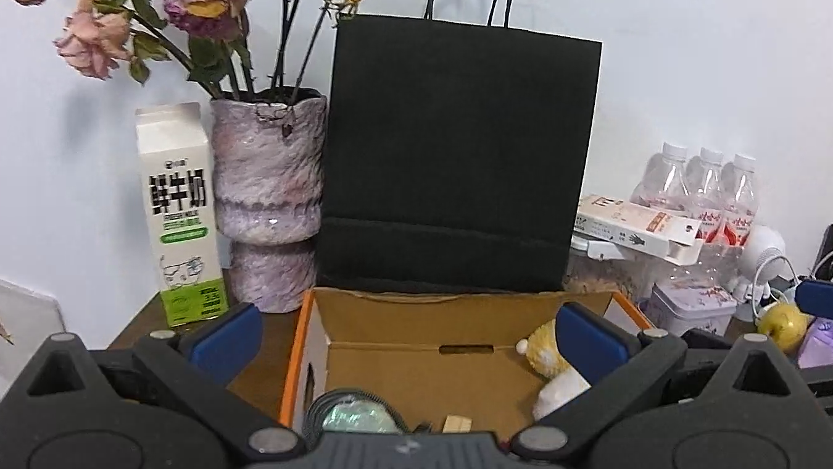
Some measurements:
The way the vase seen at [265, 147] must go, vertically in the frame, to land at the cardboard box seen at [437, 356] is down.
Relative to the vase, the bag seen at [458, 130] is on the right in the image.
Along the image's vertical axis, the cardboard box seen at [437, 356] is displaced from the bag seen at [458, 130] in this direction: down.
